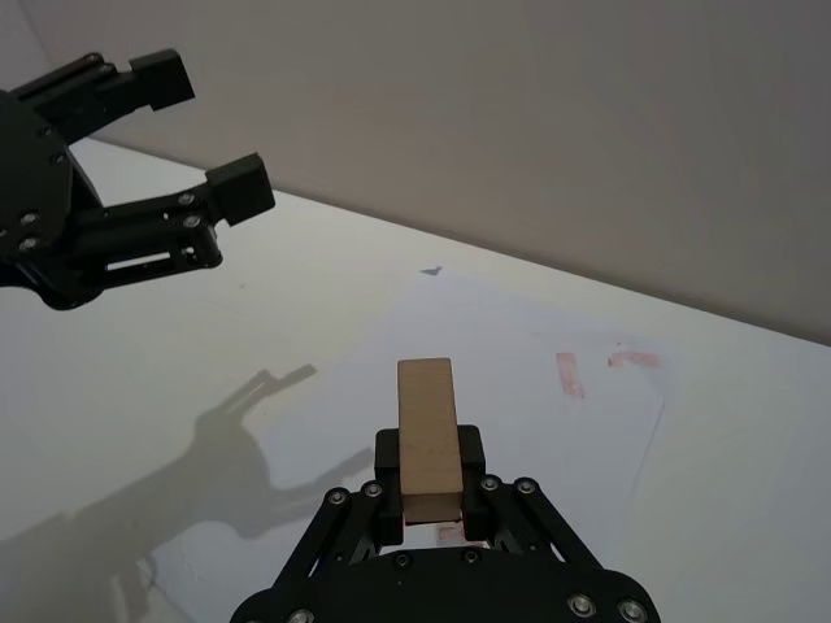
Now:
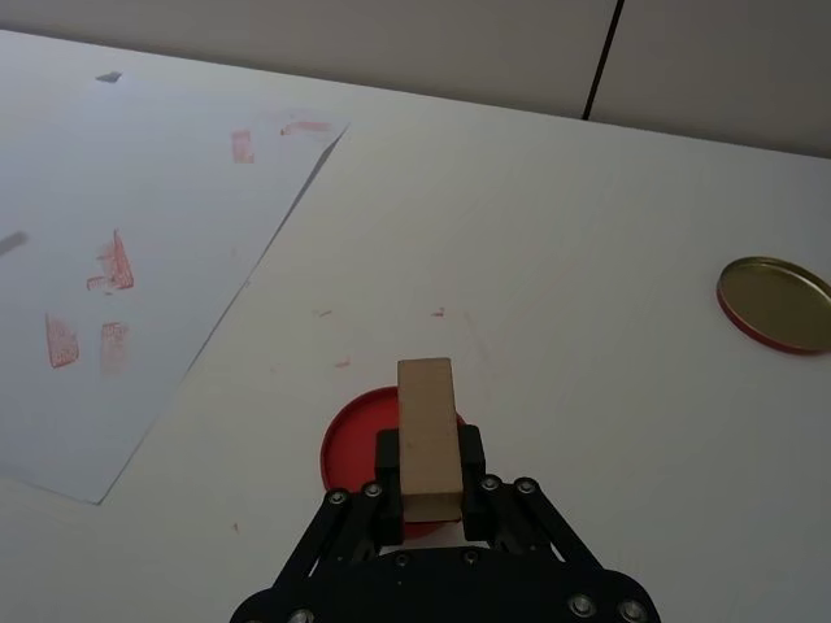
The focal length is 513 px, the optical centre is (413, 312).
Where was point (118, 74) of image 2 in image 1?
[440, 268]
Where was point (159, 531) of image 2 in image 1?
out of view
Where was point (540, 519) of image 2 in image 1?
on the gripper
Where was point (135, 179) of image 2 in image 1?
[469, 401]
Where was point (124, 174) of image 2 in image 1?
[457, 392]
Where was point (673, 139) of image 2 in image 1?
out of view
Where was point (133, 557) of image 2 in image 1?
out of view
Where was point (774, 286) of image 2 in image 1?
out of view
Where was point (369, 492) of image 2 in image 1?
on the gripper
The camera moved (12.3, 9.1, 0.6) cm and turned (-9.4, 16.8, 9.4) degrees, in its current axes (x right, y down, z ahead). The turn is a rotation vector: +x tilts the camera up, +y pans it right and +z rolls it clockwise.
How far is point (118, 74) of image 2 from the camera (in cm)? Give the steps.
Same point in image 1: (440, 268)
Lens distortion: small
Corrected for the turn = (440, 268) rotated by (9.4, -16.8, -9.4) degrees = (271, 187)
Parallax in x = 271 - 118 = 153 px
Pixels from centre = 271 - 413 = -142 px
Depth = (focal length * move right - pixels from centre * move ahead) / parallax = (513 * 12.3 - (-142) * 0.6) / 153 = (6309.9 - (-85.2)) / 153 = 6395.1 / 153 = 41.8 cm
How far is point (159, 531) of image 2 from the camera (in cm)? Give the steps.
Same point in image 1: out of view, so can't triangulate
Depth by eye ≈ 19.6 cm
